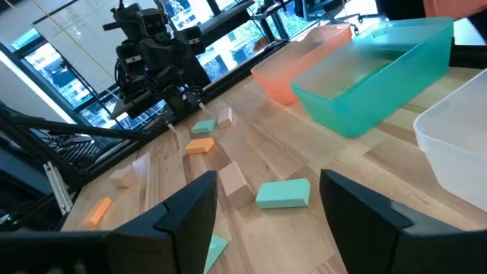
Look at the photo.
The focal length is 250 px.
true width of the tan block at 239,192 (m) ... 0.030
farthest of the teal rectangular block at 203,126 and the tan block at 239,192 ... teal rectangular block
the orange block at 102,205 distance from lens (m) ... 0.514
